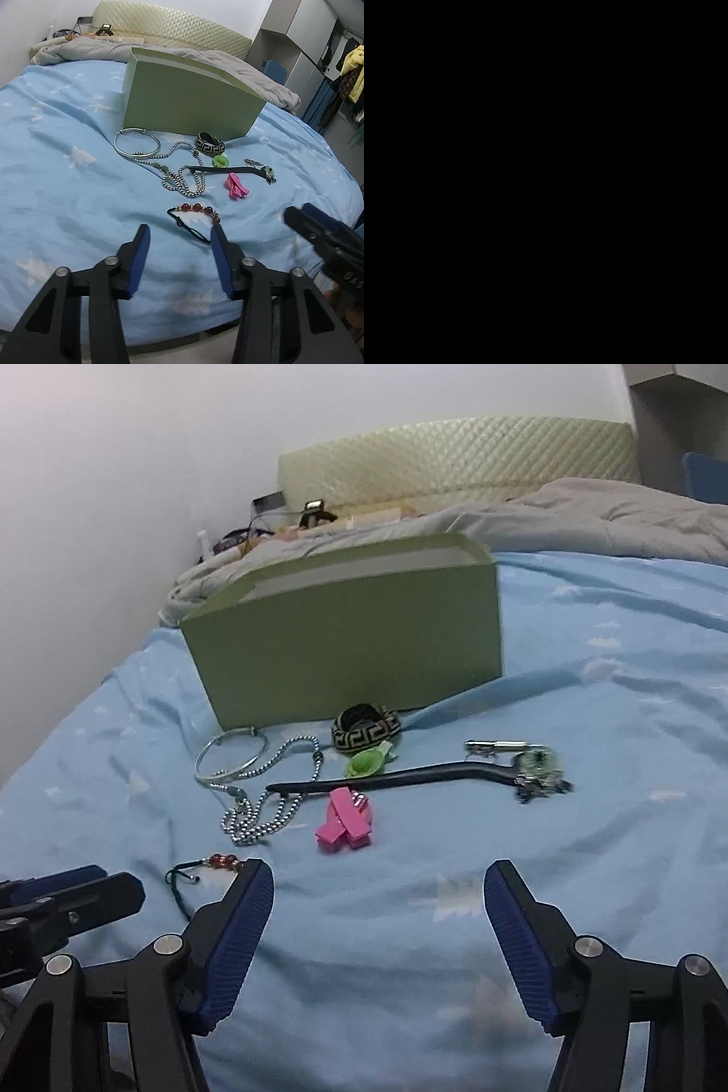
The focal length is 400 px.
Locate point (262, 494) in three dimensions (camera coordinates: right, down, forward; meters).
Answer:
(-0.522, -1.210, 1.760)

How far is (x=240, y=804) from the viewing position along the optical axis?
0.251m

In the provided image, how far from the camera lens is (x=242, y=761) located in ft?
0.958

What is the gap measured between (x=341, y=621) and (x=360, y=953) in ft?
0.699

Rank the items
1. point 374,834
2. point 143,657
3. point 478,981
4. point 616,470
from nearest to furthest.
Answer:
point 478,981
point 374,834
point 143,657
point 616,470

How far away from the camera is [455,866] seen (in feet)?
0.539

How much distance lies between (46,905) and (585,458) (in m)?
2.142

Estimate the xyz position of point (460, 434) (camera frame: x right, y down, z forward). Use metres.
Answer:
(0.420, -1.346, 1.423)

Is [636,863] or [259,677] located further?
[259,677]

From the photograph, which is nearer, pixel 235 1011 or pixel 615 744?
pixel 235 1011

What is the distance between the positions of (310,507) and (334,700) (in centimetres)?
158.4

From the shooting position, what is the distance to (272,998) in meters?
0.134

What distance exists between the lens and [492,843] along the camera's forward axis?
17.3 cm

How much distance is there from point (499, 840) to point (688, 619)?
411 mm

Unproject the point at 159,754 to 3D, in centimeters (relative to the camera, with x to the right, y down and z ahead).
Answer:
(-19.0, 2.2, 33.6)

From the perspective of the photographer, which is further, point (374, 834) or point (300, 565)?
point (300, 565)

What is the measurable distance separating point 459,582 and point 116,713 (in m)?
0.460

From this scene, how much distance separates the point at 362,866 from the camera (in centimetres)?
17.9

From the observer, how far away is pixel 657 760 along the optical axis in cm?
19.3

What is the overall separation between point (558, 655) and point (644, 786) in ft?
0.601

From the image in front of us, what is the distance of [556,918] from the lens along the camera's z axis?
82 millimetres

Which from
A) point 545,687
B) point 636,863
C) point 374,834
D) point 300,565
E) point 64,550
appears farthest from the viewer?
point 64,550

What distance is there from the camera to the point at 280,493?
5.759 ft
